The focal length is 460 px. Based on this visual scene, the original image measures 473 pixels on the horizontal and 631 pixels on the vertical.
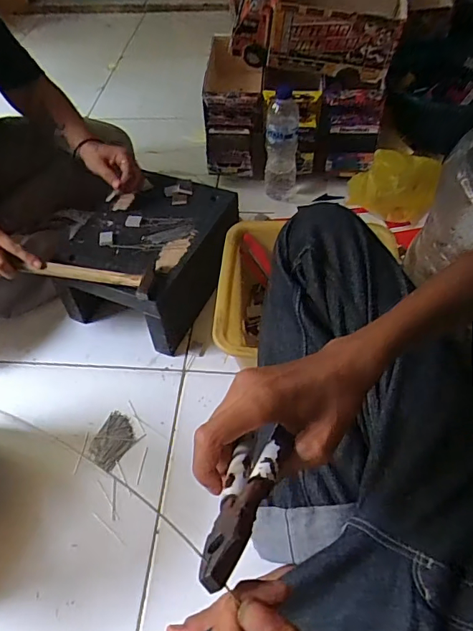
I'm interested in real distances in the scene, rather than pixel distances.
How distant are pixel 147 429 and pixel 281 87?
696mm

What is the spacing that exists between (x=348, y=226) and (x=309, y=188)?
483 mm

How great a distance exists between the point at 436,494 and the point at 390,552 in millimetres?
73

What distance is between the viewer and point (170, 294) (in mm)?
716

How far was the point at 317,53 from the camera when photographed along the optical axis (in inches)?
36.46

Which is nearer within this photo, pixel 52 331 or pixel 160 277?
pixel 160 277

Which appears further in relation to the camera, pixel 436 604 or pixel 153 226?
pixel 153 226

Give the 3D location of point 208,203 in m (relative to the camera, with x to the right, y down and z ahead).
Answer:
(-0.048, -0.190, 0.791)

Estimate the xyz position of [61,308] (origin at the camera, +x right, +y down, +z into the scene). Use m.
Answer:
(-0.304, -0.012, 0.807)

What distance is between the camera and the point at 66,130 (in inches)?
31.92

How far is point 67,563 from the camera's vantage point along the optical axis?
1.884ft

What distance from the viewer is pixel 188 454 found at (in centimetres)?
65.6

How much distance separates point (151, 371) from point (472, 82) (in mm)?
978

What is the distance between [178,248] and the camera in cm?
72.1

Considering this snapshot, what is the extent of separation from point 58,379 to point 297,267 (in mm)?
438

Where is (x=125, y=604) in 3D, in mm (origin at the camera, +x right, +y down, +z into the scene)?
(-129, 337, 542)

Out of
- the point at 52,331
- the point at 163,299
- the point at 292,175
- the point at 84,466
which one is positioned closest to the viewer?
the point at 84,466

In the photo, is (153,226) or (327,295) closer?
(327,295)

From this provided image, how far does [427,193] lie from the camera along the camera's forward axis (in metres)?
0.889

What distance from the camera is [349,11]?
84.7 centimetres

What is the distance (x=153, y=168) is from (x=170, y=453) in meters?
0.722

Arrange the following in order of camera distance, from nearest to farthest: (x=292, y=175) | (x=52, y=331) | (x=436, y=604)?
1. (x=436, y=604)
2. (x=52, y=331)
3. (x=292, y=175)

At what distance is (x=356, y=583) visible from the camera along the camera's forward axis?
17.27 inches
